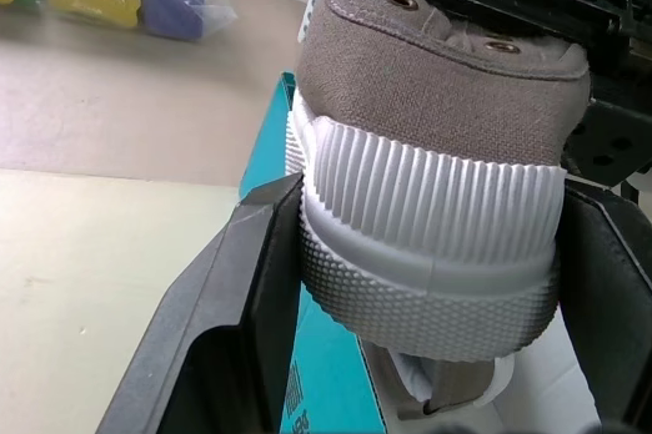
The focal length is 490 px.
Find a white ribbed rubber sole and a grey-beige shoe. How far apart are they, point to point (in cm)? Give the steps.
White ribbed rubber sole: at (429, 246), depth ≈ 7.4 cm
Grey-beige shoe: at (431, 122), depth ≈ 8.2 cm
Gap in the image plane ≈ 1.9 cm
Depth gap = 8.2 − 7.4 = 0.8 cm
Total distance = √(gap in the image plane² + depth gap²) = √(1.9² + 0.8²) = 2.1 cm
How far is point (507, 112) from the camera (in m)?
0.086
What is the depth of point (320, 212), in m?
0.079
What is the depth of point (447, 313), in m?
0.078
